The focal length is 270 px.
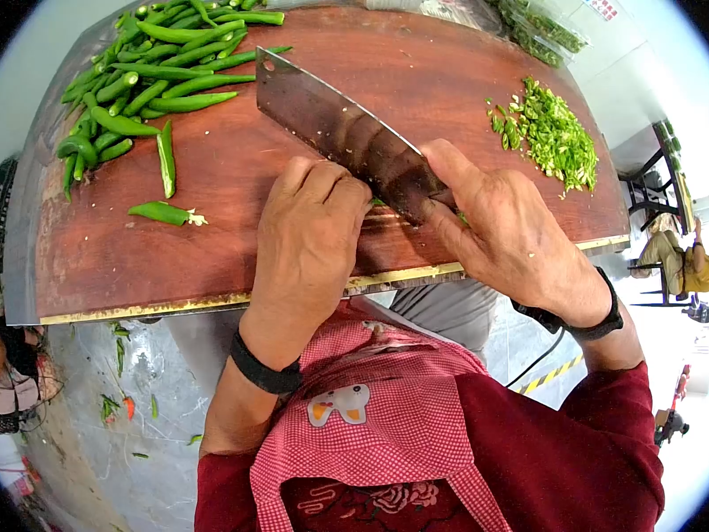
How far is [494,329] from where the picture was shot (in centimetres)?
110.8

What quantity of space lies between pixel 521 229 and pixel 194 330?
34.8cm

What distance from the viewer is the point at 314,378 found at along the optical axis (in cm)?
32.3

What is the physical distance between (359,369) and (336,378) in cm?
3.0

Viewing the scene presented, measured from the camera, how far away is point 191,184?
0.707 feet

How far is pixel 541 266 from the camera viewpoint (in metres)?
0.12

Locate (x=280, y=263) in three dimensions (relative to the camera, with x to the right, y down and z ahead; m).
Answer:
(-0.048, -0.002, 0.174)

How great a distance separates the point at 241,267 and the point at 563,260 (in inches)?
9.28

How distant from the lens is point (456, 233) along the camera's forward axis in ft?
0.52

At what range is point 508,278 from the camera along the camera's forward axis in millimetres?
137

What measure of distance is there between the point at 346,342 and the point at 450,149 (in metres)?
0.28

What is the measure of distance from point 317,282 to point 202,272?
0.380ft

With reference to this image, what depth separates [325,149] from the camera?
0.680 feet

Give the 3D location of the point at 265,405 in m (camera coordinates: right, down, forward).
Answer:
(-0.080, 0.125, 0.212)

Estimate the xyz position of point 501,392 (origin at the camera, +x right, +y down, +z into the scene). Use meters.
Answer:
(0.154, 0.133, 0.234)

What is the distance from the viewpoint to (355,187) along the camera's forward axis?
180 mm

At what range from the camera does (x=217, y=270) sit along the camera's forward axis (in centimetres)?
21.5
